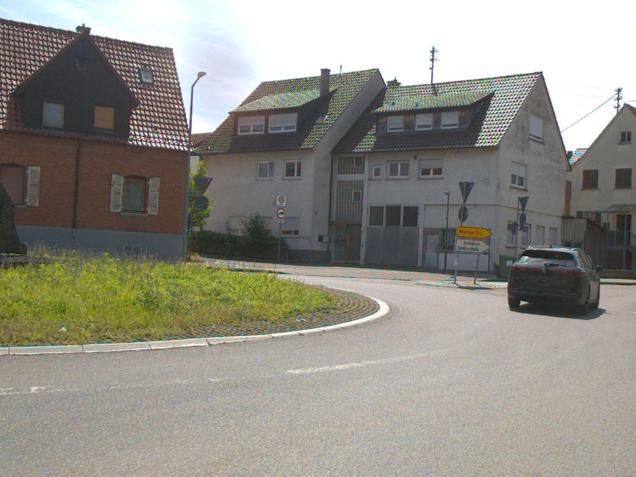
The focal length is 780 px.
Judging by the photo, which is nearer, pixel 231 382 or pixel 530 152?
pixel 231 382

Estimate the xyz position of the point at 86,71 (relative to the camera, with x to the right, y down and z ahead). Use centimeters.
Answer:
(-953, -658, 3278)

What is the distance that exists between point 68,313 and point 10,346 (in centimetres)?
165

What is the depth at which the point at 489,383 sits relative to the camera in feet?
27.3

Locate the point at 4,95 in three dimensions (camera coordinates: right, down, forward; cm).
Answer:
(-1270, -554, 3246)

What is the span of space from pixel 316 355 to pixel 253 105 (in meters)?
42.6

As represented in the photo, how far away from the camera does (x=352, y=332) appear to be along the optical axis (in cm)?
1160

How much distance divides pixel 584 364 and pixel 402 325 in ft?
11.5

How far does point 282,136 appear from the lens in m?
47.0

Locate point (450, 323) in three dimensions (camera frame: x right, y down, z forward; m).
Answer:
(2.26, 1.39, 13.27)

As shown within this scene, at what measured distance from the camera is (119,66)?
3621 cm

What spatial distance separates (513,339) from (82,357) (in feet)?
20.4

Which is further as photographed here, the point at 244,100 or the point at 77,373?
the point at 244,100

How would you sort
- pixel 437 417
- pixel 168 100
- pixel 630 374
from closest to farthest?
pixel 437 417 → pixel 630 374 → pixel 168 100

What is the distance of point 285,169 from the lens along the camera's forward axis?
46081 millimetres

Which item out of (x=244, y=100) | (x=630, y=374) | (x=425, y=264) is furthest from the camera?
(x=244, y=100)

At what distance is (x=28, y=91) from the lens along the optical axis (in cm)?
3158

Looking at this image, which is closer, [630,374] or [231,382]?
[231,382]

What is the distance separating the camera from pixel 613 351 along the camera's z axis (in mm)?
11112

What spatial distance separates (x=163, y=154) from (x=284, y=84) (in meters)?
20.7

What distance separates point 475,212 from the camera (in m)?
40.4

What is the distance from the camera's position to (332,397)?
7213 millimetres

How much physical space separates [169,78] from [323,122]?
11474 millimetres
